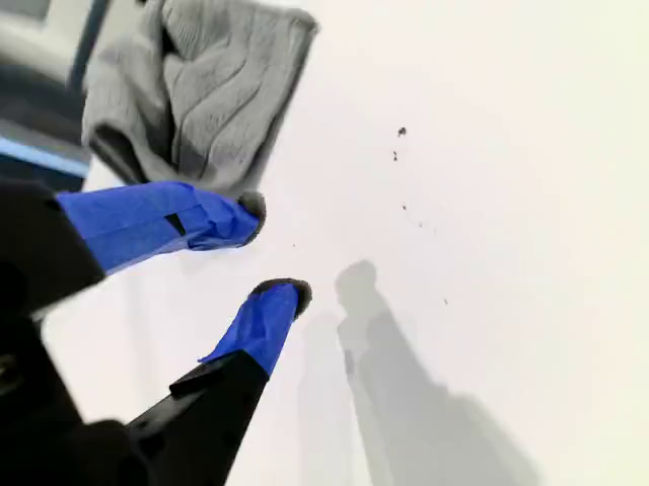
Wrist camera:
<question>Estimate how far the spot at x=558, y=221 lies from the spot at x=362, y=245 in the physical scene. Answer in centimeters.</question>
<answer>5.8</answer>
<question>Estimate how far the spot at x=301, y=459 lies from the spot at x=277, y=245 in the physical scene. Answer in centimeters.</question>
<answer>7.8</answer>
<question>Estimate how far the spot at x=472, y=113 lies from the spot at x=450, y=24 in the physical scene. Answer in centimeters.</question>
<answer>3.1</answer>
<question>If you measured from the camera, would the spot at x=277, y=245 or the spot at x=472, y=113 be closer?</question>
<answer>spot at x=472, y=113</answer>
